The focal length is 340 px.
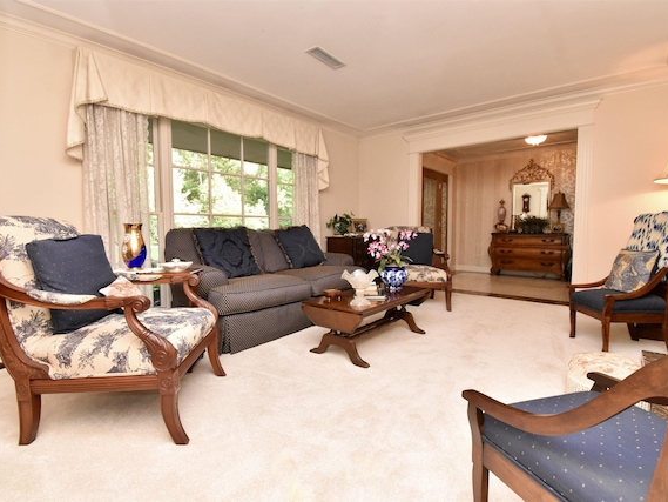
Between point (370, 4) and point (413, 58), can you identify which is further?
point (413, 58)

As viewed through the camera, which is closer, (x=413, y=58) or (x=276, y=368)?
(x=276, y=368)

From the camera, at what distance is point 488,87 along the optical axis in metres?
3.80

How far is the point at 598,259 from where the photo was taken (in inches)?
158

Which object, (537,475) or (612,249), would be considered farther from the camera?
(612,249)

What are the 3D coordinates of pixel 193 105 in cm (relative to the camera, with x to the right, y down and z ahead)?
(-142, -147, 349)

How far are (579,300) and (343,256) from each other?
2.30 m

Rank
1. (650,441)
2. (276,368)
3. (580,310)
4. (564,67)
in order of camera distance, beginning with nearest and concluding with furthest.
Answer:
(650,441) < (276,368) < (580,310) < (564,67)

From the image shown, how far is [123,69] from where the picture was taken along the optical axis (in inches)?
118

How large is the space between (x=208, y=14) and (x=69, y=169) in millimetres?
1667

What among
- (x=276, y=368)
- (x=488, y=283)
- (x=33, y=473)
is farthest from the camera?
(x=488, y=283)

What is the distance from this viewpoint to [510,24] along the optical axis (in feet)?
8.58

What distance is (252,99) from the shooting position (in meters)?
4.11

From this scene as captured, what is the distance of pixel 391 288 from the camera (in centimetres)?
292

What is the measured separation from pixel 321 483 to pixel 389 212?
4659 millimetres

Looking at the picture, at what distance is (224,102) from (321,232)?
216 centimetres

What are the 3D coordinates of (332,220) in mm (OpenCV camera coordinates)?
(-17, -466, 5274)

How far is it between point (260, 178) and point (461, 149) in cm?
411

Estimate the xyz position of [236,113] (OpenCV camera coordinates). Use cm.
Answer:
(-110, -155, 389)

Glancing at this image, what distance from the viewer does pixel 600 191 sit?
3957mm

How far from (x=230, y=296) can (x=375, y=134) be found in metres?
4.06

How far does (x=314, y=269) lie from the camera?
11.9 feet

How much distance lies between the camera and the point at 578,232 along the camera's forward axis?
4.09 m
